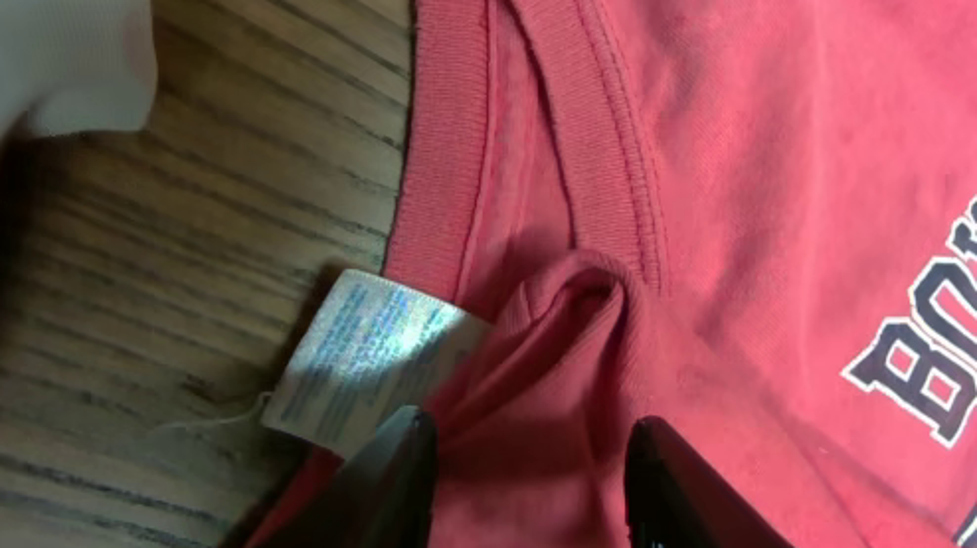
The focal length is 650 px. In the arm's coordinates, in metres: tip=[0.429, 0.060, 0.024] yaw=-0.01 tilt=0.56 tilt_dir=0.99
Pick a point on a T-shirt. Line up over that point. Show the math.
T-shirt: pixel (786, 200)
Spot straight below the gripper: (488, 398)
Gap right in the image ≈ 0.072 m
Gap up in the image ≈ 0.038 m
Image right, in the arm's axes = (cos(yaw), sin(yaw)) = (cos(-0.01), sin(-0.01)) = (1.000, -0.010)
Image up, in the arm's axes = (-sin(yaw), cos(yaw)) = (0.010, 1.000)
Move = gap right × image right + gap up × image up = 0.072 × (1.000, -0.010) + 0.038 × (0.010, 1.000) = (0.072, 0.037) m
Goal = tip + move = (0.429, 0.060) + (0.072, 0.037) = (0.501, 0.097) m
Length of the move = √(0.072² + 0.037²) = 0.081 m
Lined up before the move (within 0.02 m)? 0.081 ≥ 0.02, so no
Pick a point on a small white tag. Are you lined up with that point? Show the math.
Small white tag: pixel (390, 339)
Spot straight below the gripper: (488, 398)
Gap right in the image ≈ -0.018 m
Gap up in the image ≈ 0.011 m
Image right, in the arm's axes = (cos(yaw), sin(yaw)) = (cos(-0.01), sin(-0.01)) = (1.000, -0.010)
Image up, in the arm's axes = (-sin(yaw), cos(yaw)) = (0.010, 1.000)
Move = gap right × image right + gap up × image up = -0.018 × (1.000, -0.010) + 0.011 × (0.010, 1.000) = (-0.018, 0.011) m
Goal = tip + move = (0.429, 0.060) + (-0.018, 0.011) = (0.411, 0.071) m
Length of the move = √((-0.018)² + 0.011²) = 0.021 m
Lined up (within 0.02 m)? 0.021 ≥ 0.02, so no
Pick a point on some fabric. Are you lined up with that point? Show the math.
Fabric: pixel (26, 12)
Spot straight below the gripper: (488, 398)
Gap right in the image ≈ -0.065 m
Gap up in the image ≈ 0.057 m
Image right, in the arm's axes = (cos(yaw), sin(yaw)) = (cos(-0.01), sin(-0.01)) = (1.000, -0.010)
Image up, in the arm's axes = (-sin(yaw), cos(yaw)) = (0.010, 1.000)
Move = gap right × image right + gap up × image up = -0.065 × (1.000, -0.010) + 0.057 × (0.010, 1.000) = (-0.064, 0.058) m
Goal = tip + move = (0.429, 0.060) + (-0.064, 0.058) = (0.365, 0.118) m
Length of the move = √((-0.064)² + 0.058²) = 0.086 m
Lined up (within 0.02 m)? 0.086 ≥ 0.02, so no
